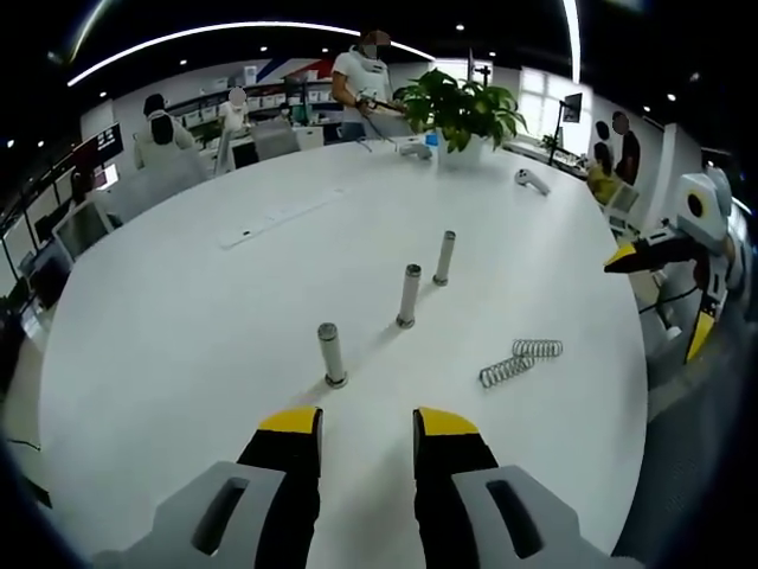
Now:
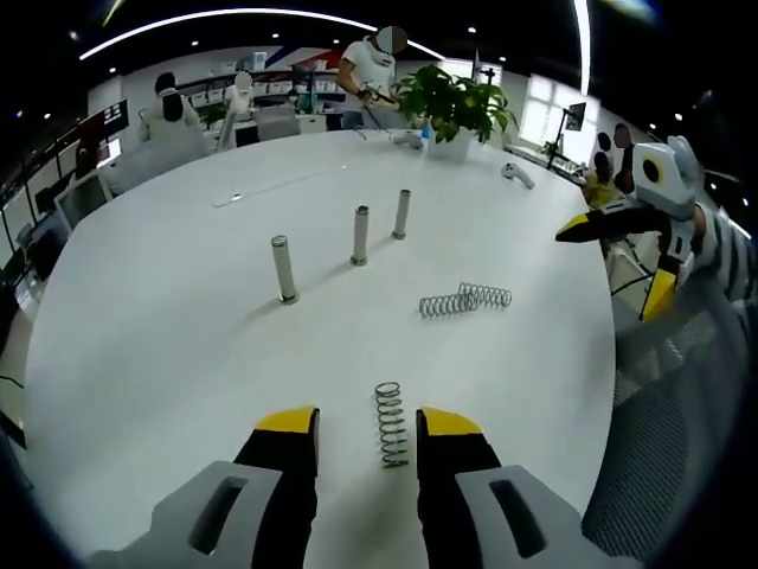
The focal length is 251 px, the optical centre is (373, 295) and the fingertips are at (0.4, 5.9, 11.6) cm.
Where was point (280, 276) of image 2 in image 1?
[327, 364]
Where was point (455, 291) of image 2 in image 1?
[510, 351]
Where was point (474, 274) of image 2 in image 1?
[522, 321]
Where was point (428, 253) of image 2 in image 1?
[473, 300]
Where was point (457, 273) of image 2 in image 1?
[504, 319]
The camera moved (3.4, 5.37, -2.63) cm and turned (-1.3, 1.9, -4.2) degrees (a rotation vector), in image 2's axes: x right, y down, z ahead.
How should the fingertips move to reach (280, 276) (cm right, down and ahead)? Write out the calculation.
In image 1: (327, 364)
Lens distortion: small
Without the rotation = (327, 364) rotated by (1.3, -1.9, 4.2) degrees = (314, 355)
Shift in y = 355 - 276 = 79 px
Pixels from centre = 355 - 295 = 60 px
Depth = (focal length * move down - pixels from centre * move ahead) / shift = (251 * 5.37 - 60 * (-2.63)) / 79 = (1347.87 - (-157.8)) / 79 = 1505.67 / 79 = 19.1 cm
Right of the camera ≈ -7.5 cm
Down from the camera ≈ -1.5 cm
From the fingertips = (right, down, depth) - fingertips = (-7.5, -1.5, 19.1) - (0.4, 5.9, 11.6) = (-7.9, -7.4, 7.5) cm
Would the fingertips close on that exact spot? no
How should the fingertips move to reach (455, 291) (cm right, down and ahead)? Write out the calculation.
In image 1: (510, 351)
Lens distortion: too large to triangulate
Depth by eye ≈ 23.1 cm
Right of the camera ≈ 7.8 cm
Down from the camera ≈ -0.4 cm
From the fingertips = (right, down, depth) - fingertips = (7.8, -0.4, 23.1) - (0.4, 5.9, 11.6) = (7.4, -6.3, 11.5) cm
Would the fingertips close on that exact spot? no
